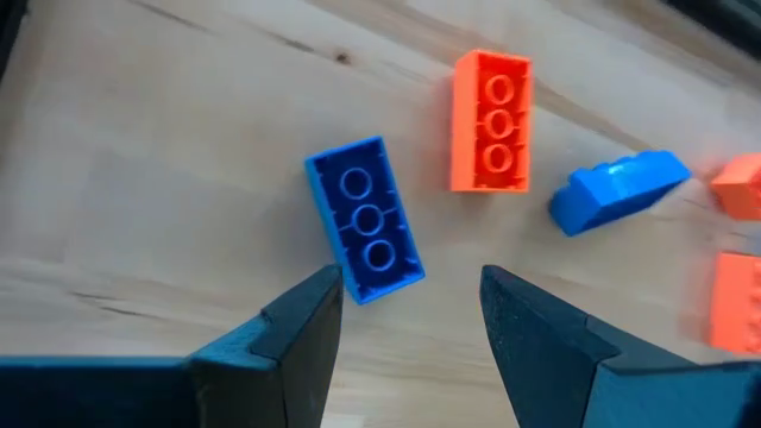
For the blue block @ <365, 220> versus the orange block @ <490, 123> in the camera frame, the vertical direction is down.
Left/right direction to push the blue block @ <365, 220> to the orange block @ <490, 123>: right.
